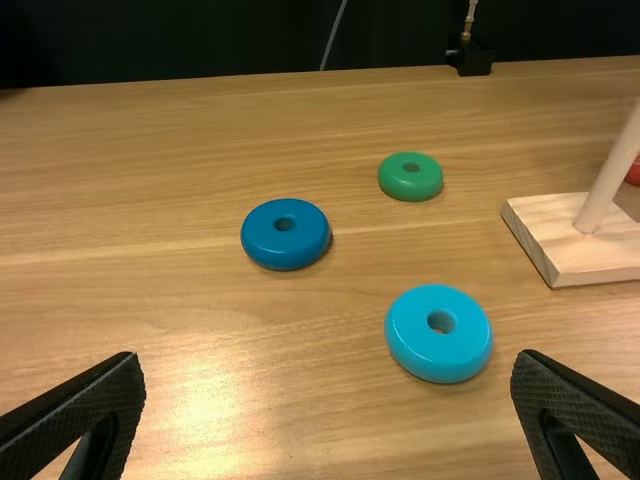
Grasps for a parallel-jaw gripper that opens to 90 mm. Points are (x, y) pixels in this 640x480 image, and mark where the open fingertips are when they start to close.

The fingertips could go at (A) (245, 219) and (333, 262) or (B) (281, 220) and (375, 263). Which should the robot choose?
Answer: A

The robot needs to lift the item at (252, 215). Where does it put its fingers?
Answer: [[228, 245], [343, 233]]

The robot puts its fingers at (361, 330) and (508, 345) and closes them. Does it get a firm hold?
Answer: Yes

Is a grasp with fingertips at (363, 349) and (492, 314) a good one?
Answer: Yes

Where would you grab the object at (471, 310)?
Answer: [[370, 314], [507, 366]]

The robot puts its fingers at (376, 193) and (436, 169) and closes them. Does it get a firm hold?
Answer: Yes

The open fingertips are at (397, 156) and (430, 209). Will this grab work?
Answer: Yes

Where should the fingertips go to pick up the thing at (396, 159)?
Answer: [[366, 176], [453, 187]]

